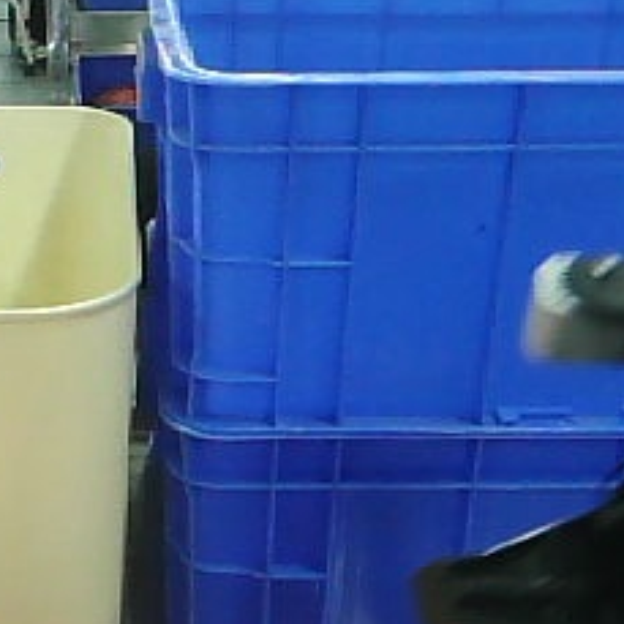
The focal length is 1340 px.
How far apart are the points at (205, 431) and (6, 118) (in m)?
0.36
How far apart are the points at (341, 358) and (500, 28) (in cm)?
35.1
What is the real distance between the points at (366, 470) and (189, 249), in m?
0.13
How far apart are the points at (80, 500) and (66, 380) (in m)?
0.06
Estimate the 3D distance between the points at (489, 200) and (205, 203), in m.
0.12
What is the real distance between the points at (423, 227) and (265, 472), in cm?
13.1
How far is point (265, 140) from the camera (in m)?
0.55
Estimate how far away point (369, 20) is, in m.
0.82
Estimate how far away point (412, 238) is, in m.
0.57
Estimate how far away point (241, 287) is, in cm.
58.5
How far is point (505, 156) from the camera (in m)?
0.56
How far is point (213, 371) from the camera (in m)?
0.60
